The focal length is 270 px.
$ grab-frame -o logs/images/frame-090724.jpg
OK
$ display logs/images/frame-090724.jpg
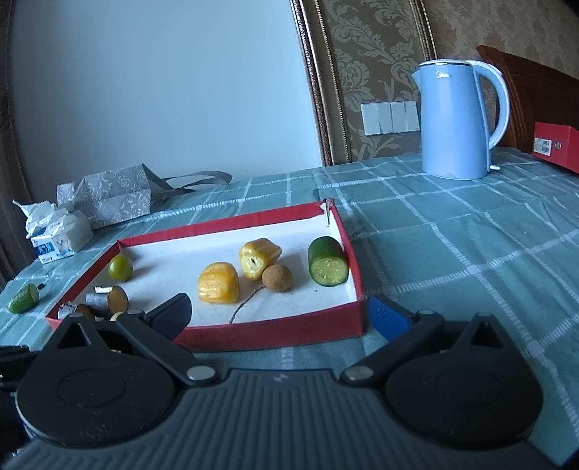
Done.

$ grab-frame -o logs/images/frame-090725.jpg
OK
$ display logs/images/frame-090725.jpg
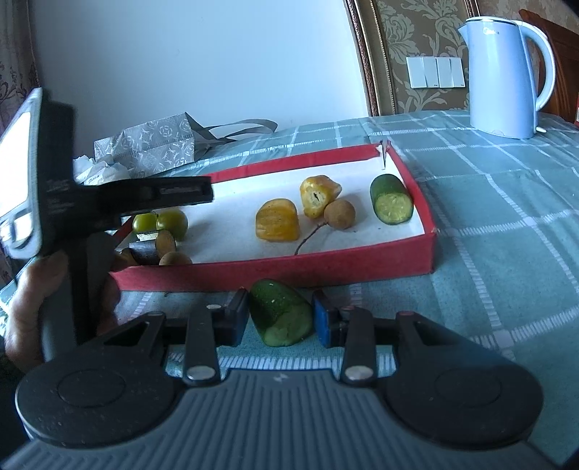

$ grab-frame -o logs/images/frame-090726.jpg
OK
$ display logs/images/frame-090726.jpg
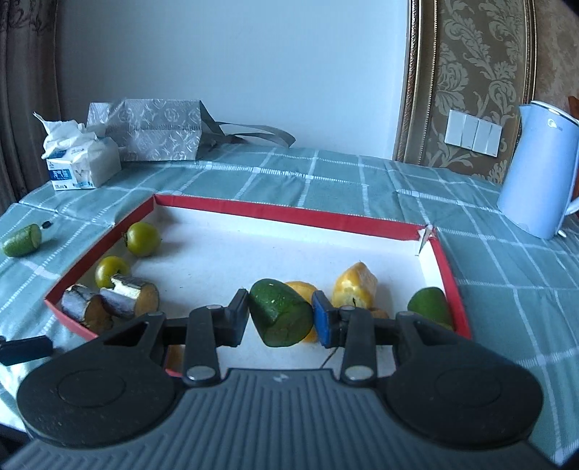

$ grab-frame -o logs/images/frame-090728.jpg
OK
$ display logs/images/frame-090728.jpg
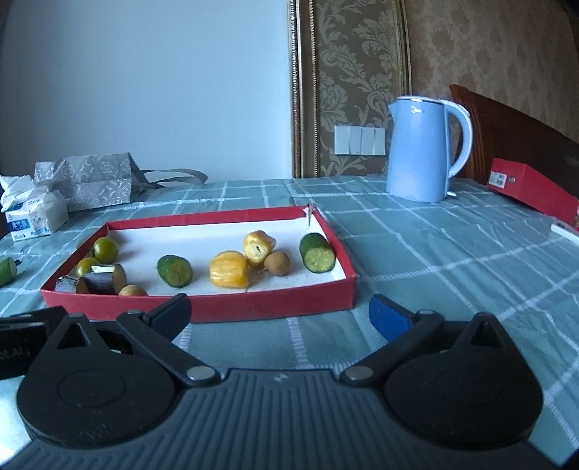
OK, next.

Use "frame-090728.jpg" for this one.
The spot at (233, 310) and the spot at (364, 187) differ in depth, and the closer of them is the spot at (233, 310).
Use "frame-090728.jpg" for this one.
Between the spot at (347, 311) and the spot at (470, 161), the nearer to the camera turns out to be the spot at (347, 311).
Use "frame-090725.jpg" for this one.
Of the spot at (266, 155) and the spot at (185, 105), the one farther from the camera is the spot at (185, 105).
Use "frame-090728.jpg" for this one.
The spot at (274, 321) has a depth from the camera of 222 mm.
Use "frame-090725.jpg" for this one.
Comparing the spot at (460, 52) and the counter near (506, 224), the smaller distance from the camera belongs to the counter near (506, 224).
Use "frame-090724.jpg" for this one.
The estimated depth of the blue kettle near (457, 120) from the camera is 390 mm.
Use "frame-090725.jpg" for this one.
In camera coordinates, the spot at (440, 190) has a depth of 250 mm.
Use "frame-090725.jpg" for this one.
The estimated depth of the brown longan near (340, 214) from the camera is 223 mm.
